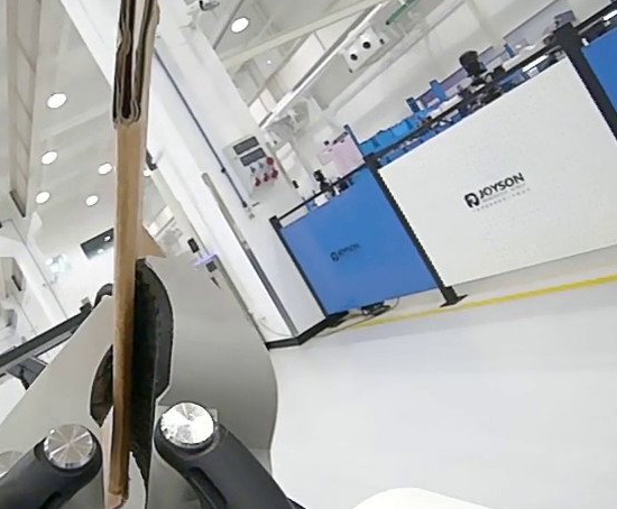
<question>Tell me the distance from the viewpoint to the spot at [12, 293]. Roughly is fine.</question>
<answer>17 ft.</answer>
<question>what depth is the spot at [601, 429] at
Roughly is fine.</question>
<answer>6 ft.</answer>
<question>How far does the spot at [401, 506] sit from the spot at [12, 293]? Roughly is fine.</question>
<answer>18 ft.</answer>
